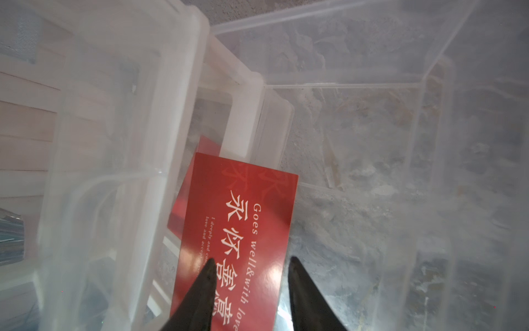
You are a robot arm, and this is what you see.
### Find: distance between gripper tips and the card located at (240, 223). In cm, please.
4.7

